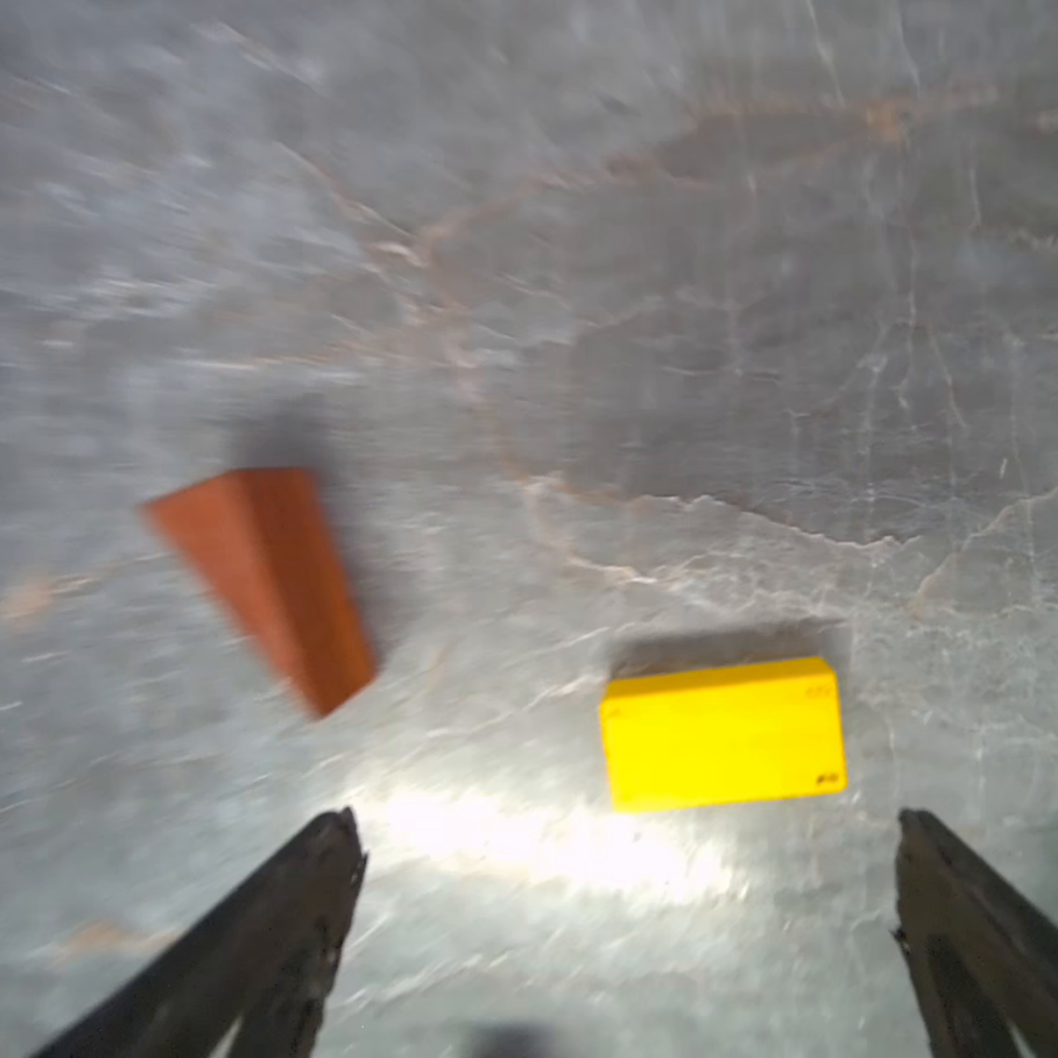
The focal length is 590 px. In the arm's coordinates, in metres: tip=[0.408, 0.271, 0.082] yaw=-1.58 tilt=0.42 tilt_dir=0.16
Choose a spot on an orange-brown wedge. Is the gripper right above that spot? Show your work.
Orange-brown wedge: pixel (271, 578)
Going straight down, the gripper lands at: (631, 722)
Gap right in the picture ≈ -0.085 m
Gap up in the picture ≈ 0.034 m
Picture right, in the arm's axes = (cos(yaw), sin(yaw)) = (cos(-1.58), sin(-1.58)) = (-0.009, -1.000)
Picture up, in the arm's axes = (-sin(yaw), cos(yaw)) = (1.000, -0.009)
Move = gap right × picture right + gap up × picture up = -0.085 × (-0.009, -1.000) + 0.034 × (1.000, -0.009) = (0.035, 0.085) m
New position = tip + move = (0.408, 0.271) + (0.035, 0.085) = (0.443, 0.356) m
Length of the move = √(0.035² + 0.085²) = 0.092 m
Lined up (within 0.02 m)? 0.092 ≥ 0.02, so no
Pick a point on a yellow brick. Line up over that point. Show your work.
Yellow brick: pixel (723, 731)
Going straight down, the gripper lands at: (631, 722)
Gap right in the picture ≈ 0.023 m
Gap up in the picture ≈ -0.002 m
Picture right, in the arm's axes = (cos(yaw), sin(yaw)) = (cos(-1.58), sin(-1.58)) = (-0.009, -1.000)
Picture up, in the arm's axes = (-sin(yaw), cos(yaw)) = (1.000, -0.009)
Move = gap right × picture right + gap up × picture up = 0.023 × (-0.009, -1.000) + (-0.002) × (1.000, -0.009) = (-0.002, -0.023) m
New position = tip + move = (0.408, 0.271) + (-0.002, -0.023) = (0.406, 0.248) m
Length of the move = √((-0.002)² + (-0.023)²) = 0.023 m
Lined up before the move (within 0.02 m)? 0.023 ≥ 0.02, so no
